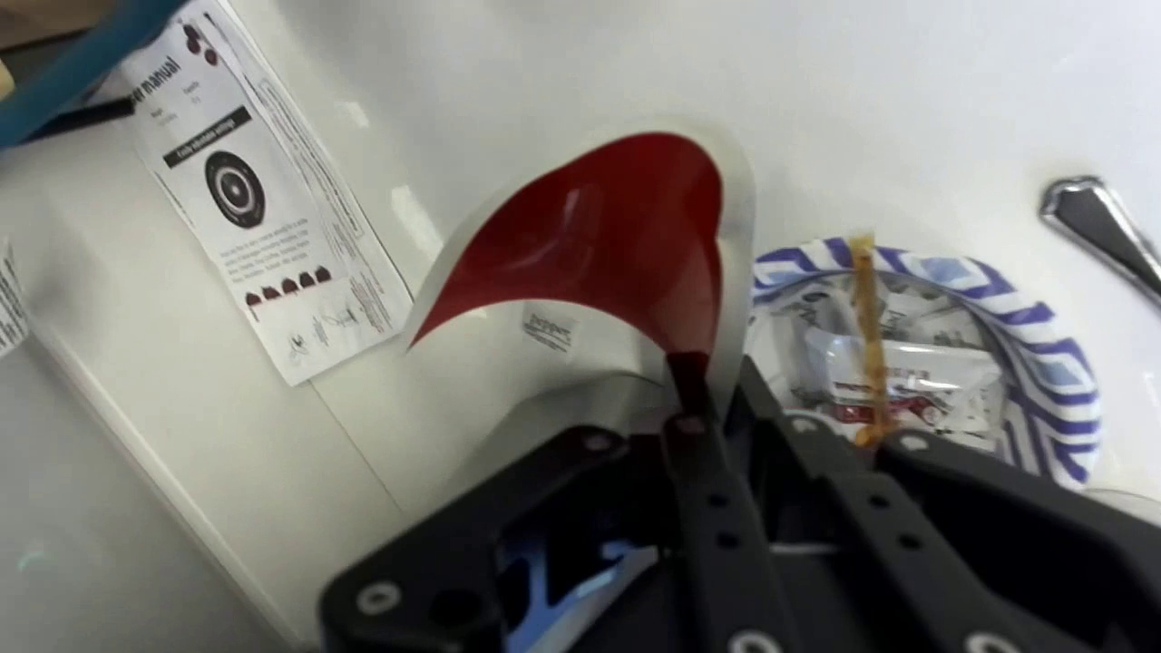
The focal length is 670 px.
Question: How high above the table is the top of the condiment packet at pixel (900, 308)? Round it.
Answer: 4 centimeters

